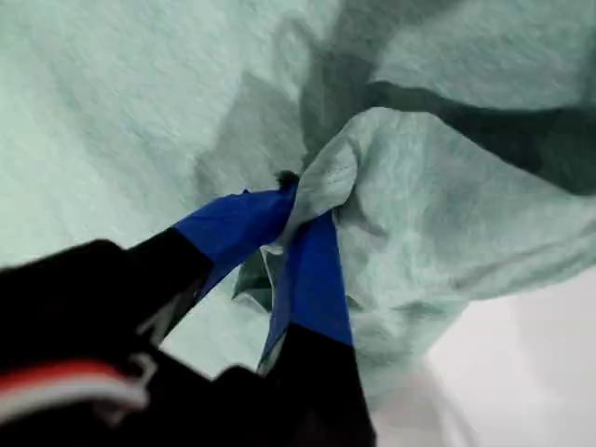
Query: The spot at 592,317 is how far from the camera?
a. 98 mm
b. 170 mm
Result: b
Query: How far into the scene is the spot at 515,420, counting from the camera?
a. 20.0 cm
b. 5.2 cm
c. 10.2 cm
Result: a
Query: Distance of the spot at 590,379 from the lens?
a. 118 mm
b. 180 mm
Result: b
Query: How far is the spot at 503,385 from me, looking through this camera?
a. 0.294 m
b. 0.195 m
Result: b
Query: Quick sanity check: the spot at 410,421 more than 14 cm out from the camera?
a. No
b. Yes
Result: b
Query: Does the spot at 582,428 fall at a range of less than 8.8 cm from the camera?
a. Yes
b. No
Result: b
